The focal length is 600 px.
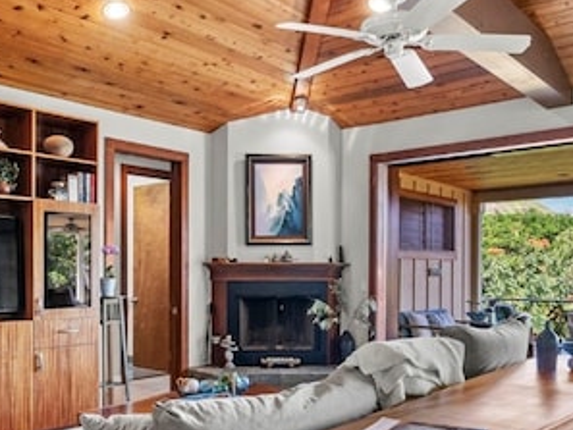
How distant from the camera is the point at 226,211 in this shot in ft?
18.7

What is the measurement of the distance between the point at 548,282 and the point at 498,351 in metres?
7.05

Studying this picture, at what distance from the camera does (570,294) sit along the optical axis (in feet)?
29.1

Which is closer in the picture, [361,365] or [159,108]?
[361,365]

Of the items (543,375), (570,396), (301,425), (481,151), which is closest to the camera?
(301,425)

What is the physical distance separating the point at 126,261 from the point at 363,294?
91.7 inches

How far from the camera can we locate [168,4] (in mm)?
4062

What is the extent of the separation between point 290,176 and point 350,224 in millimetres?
758

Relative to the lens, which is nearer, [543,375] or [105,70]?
[543,375]

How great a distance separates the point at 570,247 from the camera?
9004 mm

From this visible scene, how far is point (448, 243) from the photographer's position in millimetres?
8501

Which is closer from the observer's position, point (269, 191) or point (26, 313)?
point (26, 313)

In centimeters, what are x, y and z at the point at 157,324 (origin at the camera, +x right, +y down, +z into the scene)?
(-136, 117, 618)

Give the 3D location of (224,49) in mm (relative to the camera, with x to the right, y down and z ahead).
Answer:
(-475, -1249, 4696)

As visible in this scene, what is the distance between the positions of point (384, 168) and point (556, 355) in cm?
347

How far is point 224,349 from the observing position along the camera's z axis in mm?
5561

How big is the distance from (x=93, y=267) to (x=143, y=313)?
1920 mm

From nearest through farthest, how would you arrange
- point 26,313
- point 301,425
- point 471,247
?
point 301,425
point 26,313
point 471,247

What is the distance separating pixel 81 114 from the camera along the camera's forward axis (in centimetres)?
494

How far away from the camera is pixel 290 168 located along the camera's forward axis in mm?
5817

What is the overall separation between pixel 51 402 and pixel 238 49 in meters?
2.96

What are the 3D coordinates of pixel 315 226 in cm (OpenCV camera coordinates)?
(28, 13, 583)

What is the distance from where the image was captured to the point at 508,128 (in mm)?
5008
